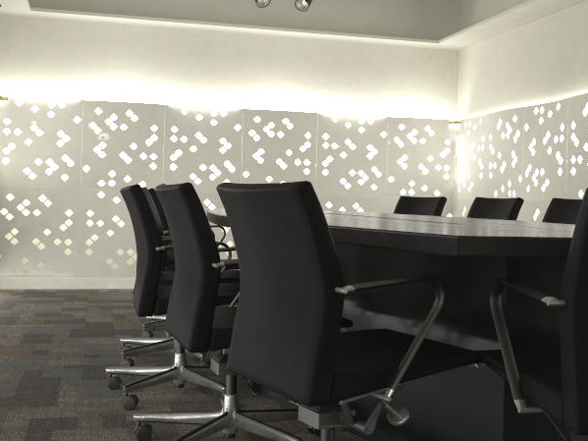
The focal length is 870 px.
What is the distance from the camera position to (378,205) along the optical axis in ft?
23.0

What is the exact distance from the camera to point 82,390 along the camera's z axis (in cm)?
326

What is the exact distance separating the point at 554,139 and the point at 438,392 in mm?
3703

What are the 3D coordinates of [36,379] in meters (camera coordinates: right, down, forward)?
(-0.98, 0.61, 3.43)

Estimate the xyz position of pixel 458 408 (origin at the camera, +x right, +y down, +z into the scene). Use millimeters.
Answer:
(416, 472, 2190)

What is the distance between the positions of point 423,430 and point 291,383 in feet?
2.22

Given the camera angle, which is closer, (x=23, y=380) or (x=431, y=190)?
(x=23, y=380)

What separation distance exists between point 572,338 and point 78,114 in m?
5.45

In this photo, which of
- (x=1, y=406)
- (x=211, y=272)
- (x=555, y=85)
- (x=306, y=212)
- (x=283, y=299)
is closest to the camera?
(x=306, y=212)

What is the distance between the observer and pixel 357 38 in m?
6.93

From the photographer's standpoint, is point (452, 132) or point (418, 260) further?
point (452, 132)

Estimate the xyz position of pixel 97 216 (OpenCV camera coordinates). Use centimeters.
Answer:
(-145, -3, 656)

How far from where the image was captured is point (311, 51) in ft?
23.0

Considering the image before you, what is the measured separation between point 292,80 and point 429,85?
1.18 m

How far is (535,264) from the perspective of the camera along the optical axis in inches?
80.8

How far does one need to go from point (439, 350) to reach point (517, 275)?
27 centimetres

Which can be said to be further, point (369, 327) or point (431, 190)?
point (431, 190)

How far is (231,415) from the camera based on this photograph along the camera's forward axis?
2537 mm

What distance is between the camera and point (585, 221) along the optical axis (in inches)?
60.0

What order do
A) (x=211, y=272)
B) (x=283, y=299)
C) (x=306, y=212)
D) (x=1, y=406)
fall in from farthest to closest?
(x=1, y=406), (x=211, y=272), (x=283, y=299), (x=306, y=212)

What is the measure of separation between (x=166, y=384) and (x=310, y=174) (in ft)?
12.2

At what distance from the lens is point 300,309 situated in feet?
5.90

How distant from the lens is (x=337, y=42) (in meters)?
7.06
